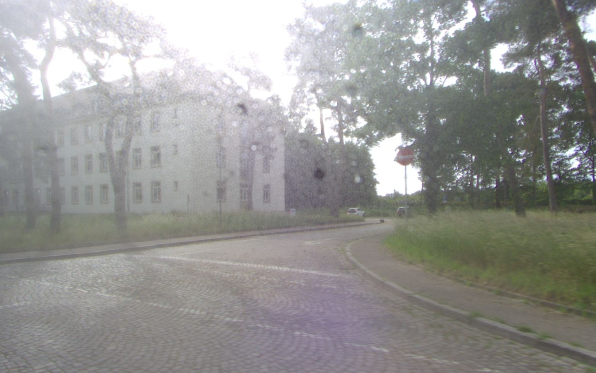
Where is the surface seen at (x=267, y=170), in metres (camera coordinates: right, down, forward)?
(-3.88, -1.91, 49.94)

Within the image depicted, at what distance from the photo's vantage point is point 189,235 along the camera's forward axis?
1989 cm

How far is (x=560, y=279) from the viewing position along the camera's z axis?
6.53m

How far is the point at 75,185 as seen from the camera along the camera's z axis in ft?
159

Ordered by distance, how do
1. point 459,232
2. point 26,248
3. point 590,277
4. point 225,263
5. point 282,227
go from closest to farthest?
point 590,277, point 459,232, point 225,263, point 26,248, point 282,227

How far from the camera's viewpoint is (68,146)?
4959cm

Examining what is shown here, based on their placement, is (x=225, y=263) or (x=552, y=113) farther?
(x=552, y=113)

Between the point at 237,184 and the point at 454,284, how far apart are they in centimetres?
3801

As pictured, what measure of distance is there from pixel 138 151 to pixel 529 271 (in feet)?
146

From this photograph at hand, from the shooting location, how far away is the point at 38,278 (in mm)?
8413

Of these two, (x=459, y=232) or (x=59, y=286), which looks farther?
(x=459, y=232)

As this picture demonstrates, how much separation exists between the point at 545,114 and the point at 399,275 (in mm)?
38297

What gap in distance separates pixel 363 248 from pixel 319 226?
16.7 m

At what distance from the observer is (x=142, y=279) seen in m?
8.37

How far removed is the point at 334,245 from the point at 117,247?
865cm

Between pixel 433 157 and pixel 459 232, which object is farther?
pixel 433 157

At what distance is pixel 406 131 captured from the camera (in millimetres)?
18092

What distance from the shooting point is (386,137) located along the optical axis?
20.8 meters

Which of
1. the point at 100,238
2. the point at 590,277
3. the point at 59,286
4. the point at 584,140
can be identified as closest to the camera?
the point at 590,277

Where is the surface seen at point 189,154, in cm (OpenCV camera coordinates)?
(-1065, -300, 3886)

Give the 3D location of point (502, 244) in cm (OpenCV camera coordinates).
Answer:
(421, 117, 830)

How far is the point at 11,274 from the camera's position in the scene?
8729 mm

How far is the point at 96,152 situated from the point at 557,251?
4914 cm
